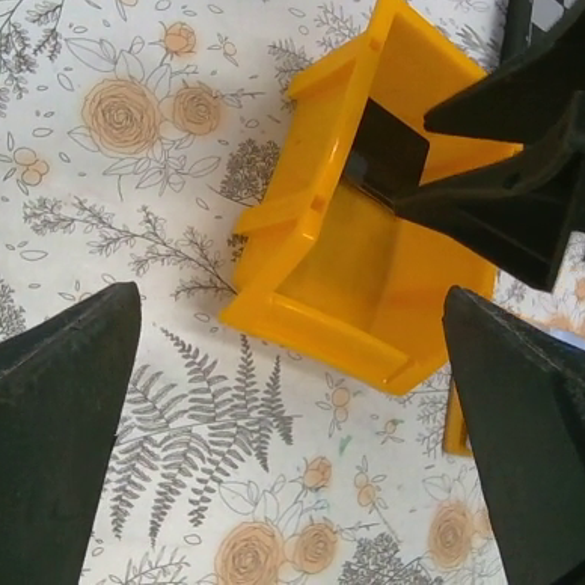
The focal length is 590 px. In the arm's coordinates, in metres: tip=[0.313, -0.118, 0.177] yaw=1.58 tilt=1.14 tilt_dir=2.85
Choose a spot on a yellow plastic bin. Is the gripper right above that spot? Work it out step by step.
Yellow plastic bin: at (344, 282)
Spot straight below the gripper: (110, 315)
Offset right in the image ≈ 0.136 m
Offset up in the image ≈ 0.023 m
Image right, in the arm's axes = (cos(yaw), sin(yaw)) = (cos(1.58), sin(1.58)) = (-0.009, 1.000)
Image up, in the arm's axes = (-sin(yaw), cos(yaw)) = (-1.000, -0.009)
Move = offset right × image right + offset up × image up = 0.136 × (-0.009, 1.000) + 0.023 × (-1.000, -0.009) = (-0.024, 0.136) m
Target = tip + move = (0.313, -0.118) + (-0.024, 0.136) = (0.289, 0.018) m
Length of the move = √((-0.024)² + 0.136²) = 0.138 m
Lined up (within 0.02 m)? 0.138 ≥ 0.02, so no
